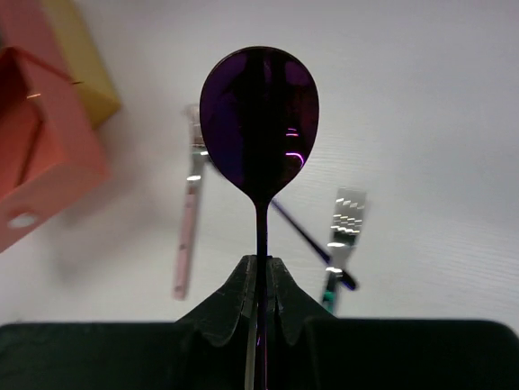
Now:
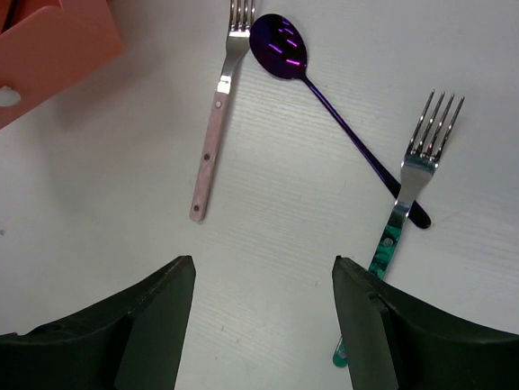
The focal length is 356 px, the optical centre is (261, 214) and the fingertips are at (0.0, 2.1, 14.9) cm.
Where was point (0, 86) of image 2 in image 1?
[18, 215]
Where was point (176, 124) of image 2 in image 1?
[157, 221]
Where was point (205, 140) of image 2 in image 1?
[180, 233]
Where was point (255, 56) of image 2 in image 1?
[217, 166]
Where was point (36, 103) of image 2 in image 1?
[45, 220]
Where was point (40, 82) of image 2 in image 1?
[47, 207]
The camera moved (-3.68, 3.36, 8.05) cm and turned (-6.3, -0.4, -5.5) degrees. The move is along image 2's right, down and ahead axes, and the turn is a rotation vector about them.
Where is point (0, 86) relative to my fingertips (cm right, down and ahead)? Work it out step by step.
In image 1: (18, 215)
Lens distortion: small
Corrected for the turn = (18, 215) rotated by (6.3, 0.4, 5.5) degrees = (22, 152)
Shift in y = 152 − 86 = 66 px
Pixels from centre = 152 − 214 = -62 px
Depth = (focal length × move down − pixels from centre × move ahead) / shift = (356 × 3.36 − (-62) × 8.05) / 66 = (1196.16 − (-499.1)) / 66 = 1695.26 / 66 = 25.7 cm
Right of the camera ≈ -19.1 cm
Down from the camera ≈ -9.4 cm
Offset = (right, down, depth) − fingertips = (-19.1, -9.4, 25.7) − (0.0, 2.1, 14.9) = (-19.1, -11.5, 10.8) cm
Is that point where the fingertips would close? no
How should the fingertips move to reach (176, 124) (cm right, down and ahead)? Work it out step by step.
In image 1: (157, 221)
Lens distortion: small
Corrected for the turn = (157, 221) rotated by (6.3, 0.4, 5.5) degrees = (161, 172)
Shift in y = 172 − 124 = 48 px
Pixels from centre = 172 − 214 = -42 px
Depth = (focal length × move down − pixels from centre × move ahead) / shift = (356 × 3.36 − (-42) × 8.05) / 48 = (1196.16 − (-338.1)) / 48 = 1534.26 / 48 = 32.0 cm
Right of the camera = (x − centre x) × depth / focal length = (176 − 261) × 32.0 / 356 = -7.6 cm
Down from the camera = (y − centre y) × depth / focal length = (124 − 214) × 32.0 / 356 = -8.1 cm
Offset = (right, down, depth) − fingertips = (-7.6, -8.1, 32.0) − (0.0, 2.1, 14.9) = (-7.6, -10.2, 17.1) cm
Is that point where the fingertips would close? no
